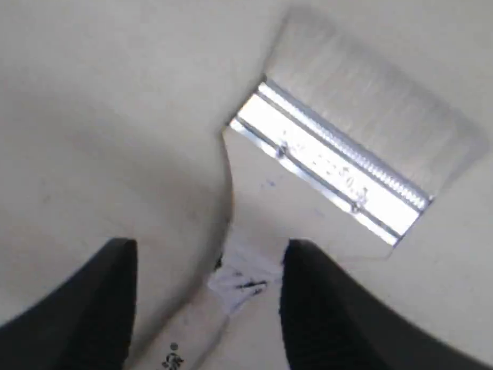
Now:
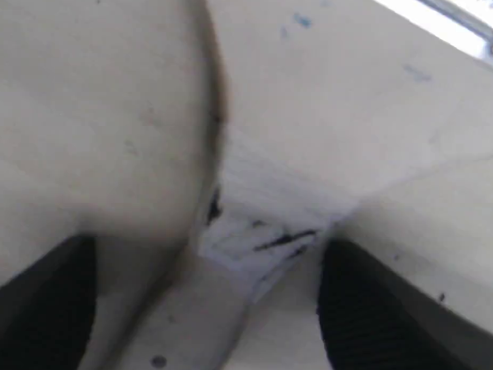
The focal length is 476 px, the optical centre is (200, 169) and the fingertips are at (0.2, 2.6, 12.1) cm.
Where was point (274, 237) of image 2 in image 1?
[245, 283]
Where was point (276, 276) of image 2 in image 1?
[244, 306]
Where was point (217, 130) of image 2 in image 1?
[226, 226]
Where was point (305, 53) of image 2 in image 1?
[271, 197]
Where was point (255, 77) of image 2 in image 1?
[247, 203]
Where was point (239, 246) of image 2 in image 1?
[227, 285]
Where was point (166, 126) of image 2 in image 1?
[200, 220]
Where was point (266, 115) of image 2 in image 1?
[250, 221]
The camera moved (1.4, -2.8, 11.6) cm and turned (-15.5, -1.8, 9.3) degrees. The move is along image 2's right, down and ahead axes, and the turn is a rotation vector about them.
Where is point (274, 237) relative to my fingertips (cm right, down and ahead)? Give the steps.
In image 1: (245, 283)
Lens distortion: small
Corrected for the turn = (245, 283) rotated by (15.5, 1.8, -9.3) degrees = (266, 143)
Shift in y = 143 - 237 = -94 px
Pixels from centre = 143 - 169 = -26 px
Depth = (focal length * move down - pixels from centre * move ahead) / shift = (476 * (-2.8) - (-26) * 11.6) / (-94) = (-1332.8 - (-301.6)) / (-94) = -1031.2 / (-94) = 11.0 cm
Right of the camera = (x - centre x) * depth / focal length = (274 - 200) * 11.0 / 476 = 1.7 cm
Down from the camera = (y - centre y) * depth / focal length = (237 - 169) * 11.0 / 476 = 1.6 cm
From the fingertips = (right, down, depth) - fingertips = (1.7, 1.6, 11.0) - (0.2, 2.6, 12.1) = (1.5, -1.0, -1.1) cm
If I closed now, would that point be between the fingertips? maybe
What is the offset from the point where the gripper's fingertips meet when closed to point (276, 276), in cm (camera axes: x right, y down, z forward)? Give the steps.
In image 1: (244, 306)
Lens distortion: small
Corrected for the turn = (244, 306) rotated by (15.5, 1.8, -9.3) degrees = (268, 165)
Shift in y = 165 - 276 = -111 px
Pixels from centre = 165 - 169 = -4 px
Depth = (focal length * move down - pixels from centre * move ahead) / shift = (476 * (-2.8) - (-4) * 11.6) / (-111) = (-1332.8 - (-46.4)) / (-111) = -1286.4 / (-111) = 11.6 cm
Right of the camera = (x - centre x) * depth / focal length = (276 - 200) * 11.6 / 476 = 1.9 cm
Down from the camera = (y - centre y) * depth / focal length = (276 - 169) * 11.6 / 476 = 2.6 cm
From the fingertips = (right, down, depth) - fingertips = (1.9, 2.6, 11.6) - (0.2, 2.6, 12.1) = (1.7, 0.0, -0.5) cm
If I closed now, would that point be between the fingertips? yes
